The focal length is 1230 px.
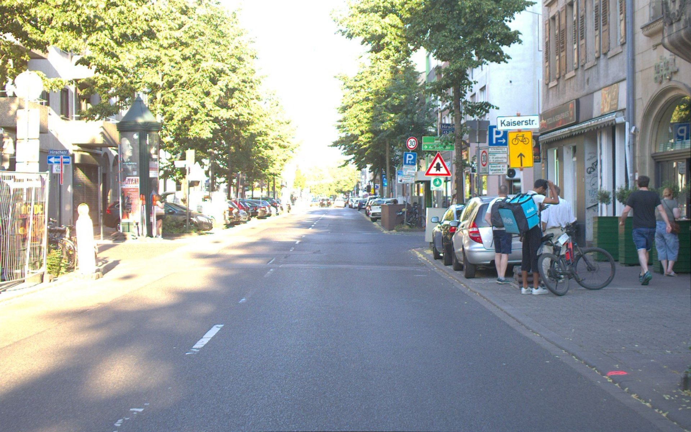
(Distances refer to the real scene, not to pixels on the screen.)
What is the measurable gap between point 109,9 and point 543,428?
56.3ft

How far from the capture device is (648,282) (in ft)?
70.3

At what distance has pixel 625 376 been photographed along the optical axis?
419 inches

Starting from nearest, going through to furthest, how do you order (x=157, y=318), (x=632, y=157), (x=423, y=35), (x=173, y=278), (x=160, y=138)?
(x=157, y=318) < (x=173, y=278) < (x=632, y=157) < (x=423, y=35) < (x=160, y=138)

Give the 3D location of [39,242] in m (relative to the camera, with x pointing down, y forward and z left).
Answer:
(0.57, 22.61, 5.57)

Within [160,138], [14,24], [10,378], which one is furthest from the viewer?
[160,138]

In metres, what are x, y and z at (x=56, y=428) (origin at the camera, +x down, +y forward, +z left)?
(1.44, 8.29, 1.93)

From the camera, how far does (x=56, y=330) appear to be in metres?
14.7

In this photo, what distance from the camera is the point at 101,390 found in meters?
9.84

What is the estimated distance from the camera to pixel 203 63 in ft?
163

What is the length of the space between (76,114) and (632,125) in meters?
33.1

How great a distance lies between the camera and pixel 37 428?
27.0 feet

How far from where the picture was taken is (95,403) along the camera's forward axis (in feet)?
30.2

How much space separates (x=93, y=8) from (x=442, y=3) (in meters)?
12.2

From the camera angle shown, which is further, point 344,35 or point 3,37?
point 344,35

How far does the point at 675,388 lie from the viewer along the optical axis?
9993 millimetres

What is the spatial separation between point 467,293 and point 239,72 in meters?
29.4

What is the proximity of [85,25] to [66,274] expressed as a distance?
193 inches

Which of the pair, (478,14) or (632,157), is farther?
(478,14)

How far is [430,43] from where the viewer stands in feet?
107

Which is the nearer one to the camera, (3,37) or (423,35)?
(3,37)

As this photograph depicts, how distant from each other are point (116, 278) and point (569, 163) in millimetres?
19526

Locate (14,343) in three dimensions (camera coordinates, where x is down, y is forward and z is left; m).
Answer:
(1.43, 13.46, 3.59)
